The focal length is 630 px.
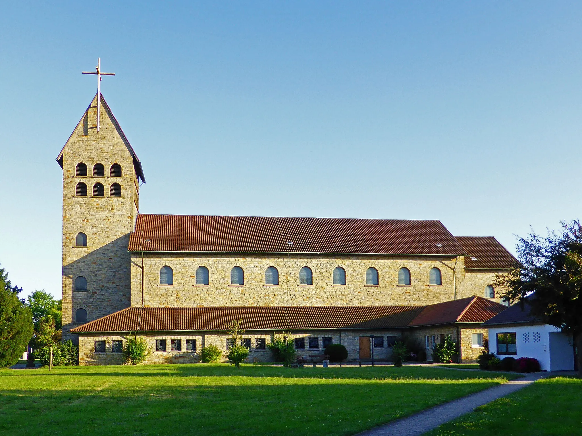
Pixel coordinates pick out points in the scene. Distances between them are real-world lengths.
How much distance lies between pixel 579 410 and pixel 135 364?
109 feet

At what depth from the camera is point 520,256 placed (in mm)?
28375

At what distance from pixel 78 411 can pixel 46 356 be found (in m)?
31.3

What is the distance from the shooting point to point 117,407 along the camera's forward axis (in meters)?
19.3

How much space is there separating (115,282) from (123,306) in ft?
6.65

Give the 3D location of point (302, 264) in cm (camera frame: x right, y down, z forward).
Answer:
(94, 378, 5191)

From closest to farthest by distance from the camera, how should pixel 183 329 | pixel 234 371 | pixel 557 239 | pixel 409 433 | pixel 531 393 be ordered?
1. pixel 409 433
2. pixel 531 393
3. pixel 557 239
4. pixel 234 371
5. pixel 183 329

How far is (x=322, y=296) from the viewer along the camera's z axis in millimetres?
51750

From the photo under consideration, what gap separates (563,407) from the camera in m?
18.4

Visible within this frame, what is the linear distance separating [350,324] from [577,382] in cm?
2388

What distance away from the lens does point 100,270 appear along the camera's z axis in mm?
50000

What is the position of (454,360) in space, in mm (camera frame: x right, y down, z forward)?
(11002, 9607, 42656)

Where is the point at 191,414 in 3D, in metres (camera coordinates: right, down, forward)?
(-2.79, 5.49, 17.70)

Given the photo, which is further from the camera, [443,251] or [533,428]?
[443,251]

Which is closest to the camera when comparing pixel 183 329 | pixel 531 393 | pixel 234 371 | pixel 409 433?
pixel 409 433

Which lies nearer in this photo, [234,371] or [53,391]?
[53,391]

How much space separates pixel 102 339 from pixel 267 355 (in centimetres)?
1203

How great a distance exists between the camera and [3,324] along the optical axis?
37969 mm

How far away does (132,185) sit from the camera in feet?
172

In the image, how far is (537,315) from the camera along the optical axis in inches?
1125

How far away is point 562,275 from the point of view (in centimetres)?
2675

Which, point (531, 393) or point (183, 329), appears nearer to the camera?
point (531, 393)

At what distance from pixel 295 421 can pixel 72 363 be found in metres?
34.8
